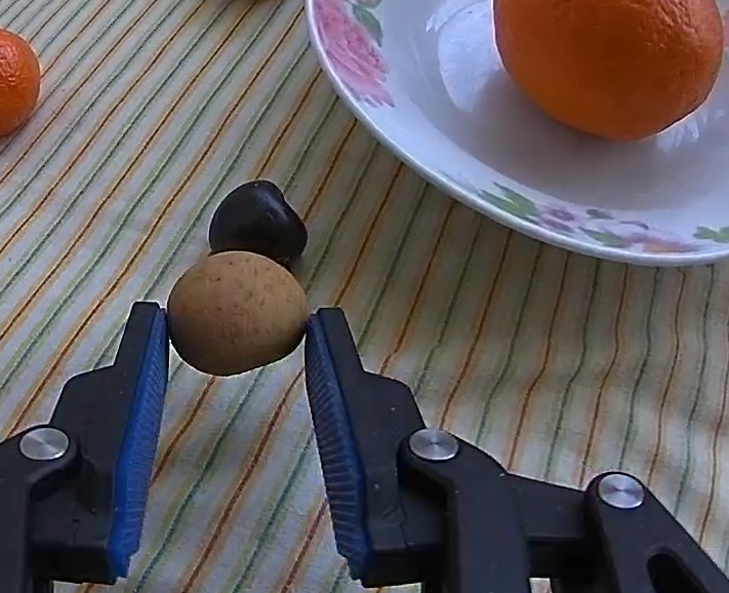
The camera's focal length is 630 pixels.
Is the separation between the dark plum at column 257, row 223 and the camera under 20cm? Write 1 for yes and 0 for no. 1
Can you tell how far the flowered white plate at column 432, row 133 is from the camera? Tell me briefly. Close to 16.3cm.
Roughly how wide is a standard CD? A standard CD is about 12 cm across.
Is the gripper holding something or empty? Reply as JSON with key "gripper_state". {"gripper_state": "holding something"}
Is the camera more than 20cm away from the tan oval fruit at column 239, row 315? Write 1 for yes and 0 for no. 0
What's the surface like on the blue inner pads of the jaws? The blue pads have a ridged texture.
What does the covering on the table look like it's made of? It looks like woven fabric, probably cotton or similar.
